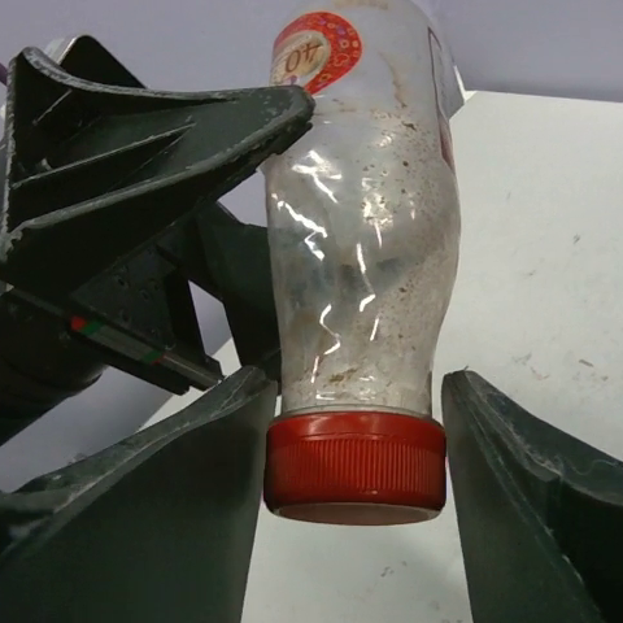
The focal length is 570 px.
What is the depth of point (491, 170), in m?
0.71
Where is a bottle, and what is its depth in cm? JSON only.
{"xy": [362, 207], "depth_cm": 12.6}
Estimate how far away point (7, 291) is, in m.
0.14
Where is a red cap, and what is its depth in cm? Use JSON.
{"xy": [354, 461], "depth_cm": 10.9}
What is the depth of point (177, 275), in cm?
21.2
